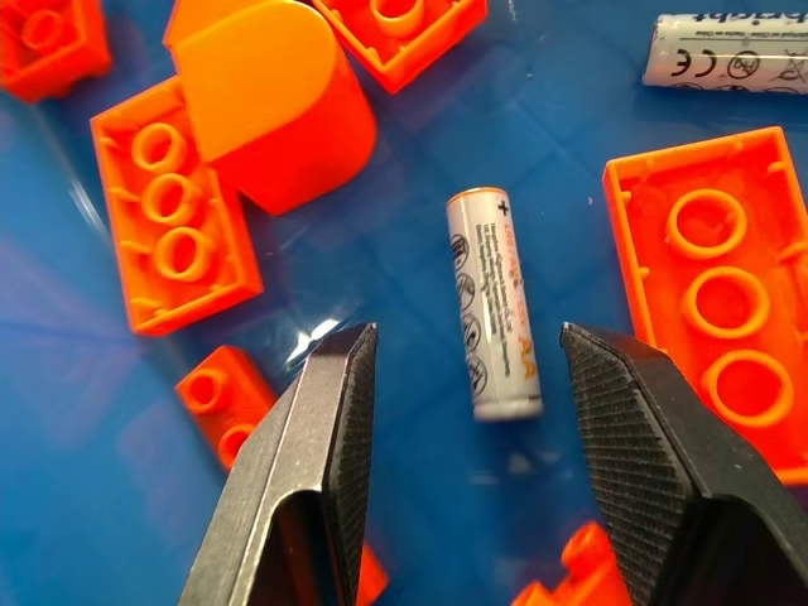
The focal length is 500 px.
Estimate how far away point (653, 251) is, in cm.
10.2
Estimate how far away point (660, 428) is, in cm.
6.6
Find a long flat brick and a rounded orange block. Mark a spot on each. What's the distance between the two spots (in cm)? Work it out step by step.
Long flat brick: pixel (715, 291), depth ≈ 9.8 cm
Rounded orange block: pixel (275, 102), depth ≈ 10.3 cm
Difference in the image plane ≈ 9.7 cm
Depth difference = 10.3 - 9.8 = 0.5 cm
Distance = √(difference in the image plane² + depth difference²) = √(9.7² + 0.5²) = 9.7 cm
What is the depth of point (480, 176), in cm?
12.5
